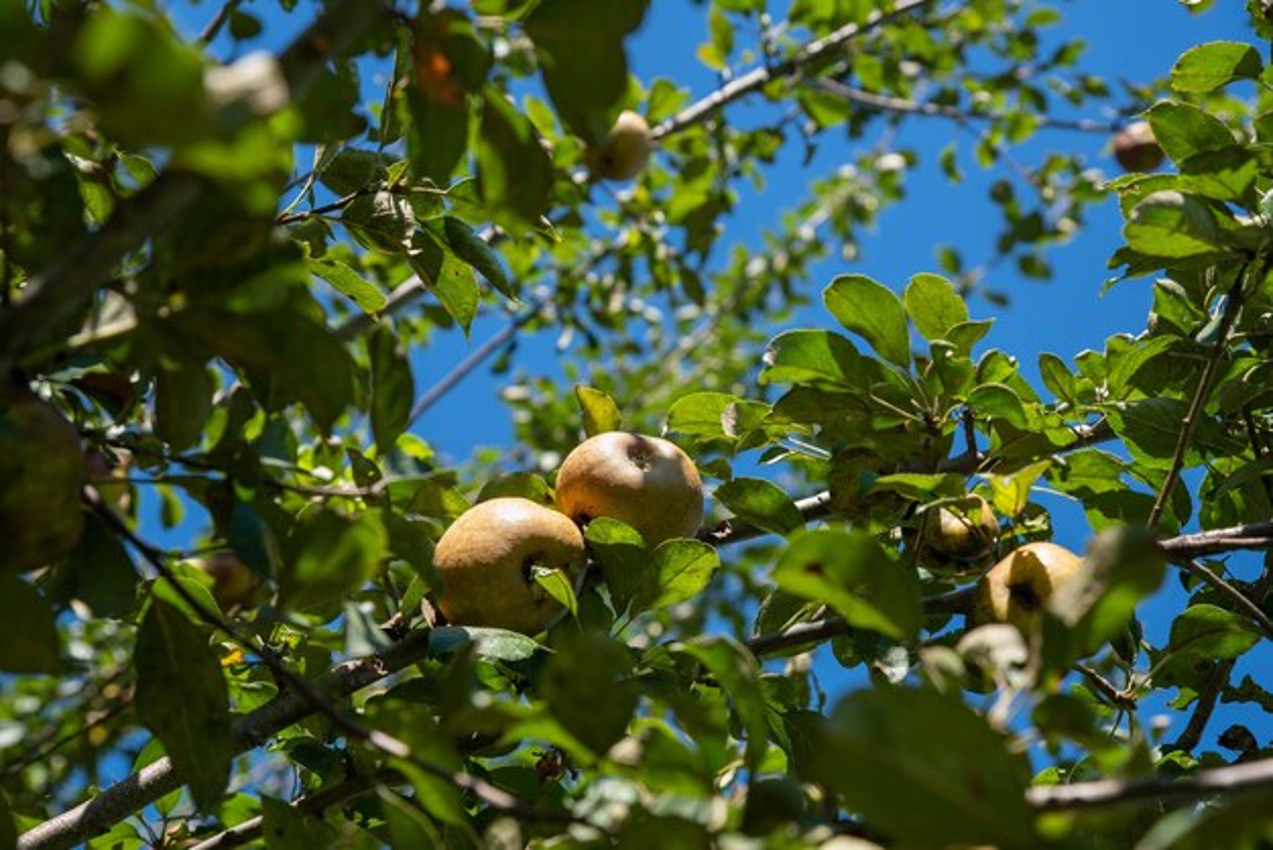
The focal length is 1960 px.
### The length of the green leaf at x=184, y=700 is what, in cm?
8.6 cm.

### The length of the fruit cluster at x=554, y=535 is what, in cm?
13.5 cm.

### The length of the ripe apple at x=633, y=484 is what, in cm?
7.1 cm.

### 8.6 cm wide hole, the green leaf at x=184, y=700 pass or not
Yep.

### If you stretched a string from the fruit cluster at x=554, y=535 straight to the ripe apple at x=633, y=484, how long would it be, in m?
0.056 m.

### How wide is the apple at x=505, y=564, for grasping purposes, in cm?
7.3 cm.

